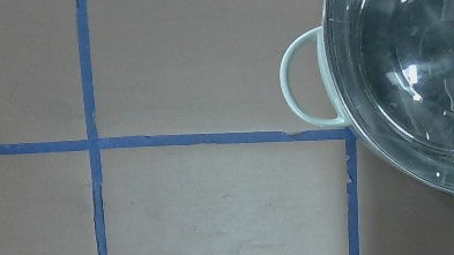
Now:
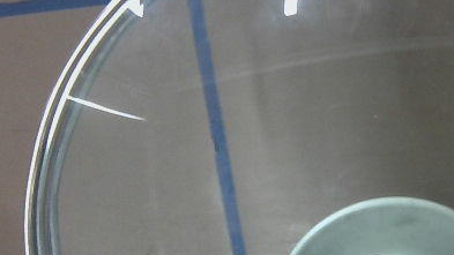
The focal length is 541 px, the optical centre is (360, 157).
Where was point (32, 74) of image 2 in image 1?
out of view
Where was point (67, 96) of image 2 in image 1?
out of view
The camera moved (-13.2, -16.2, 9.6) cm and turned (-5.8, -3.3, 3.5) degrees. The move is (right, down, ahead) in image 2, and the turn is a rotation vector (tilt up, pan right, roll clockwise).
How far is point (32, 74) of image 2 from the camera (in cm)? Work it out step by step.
Match in image 1: out of view, so can't triangulate
Depth: about 38.1 cm
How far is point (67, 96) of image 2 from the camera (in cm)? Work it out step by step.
Match in image 1: out of view, so can't triangulate
Depth: about 17.7 cm
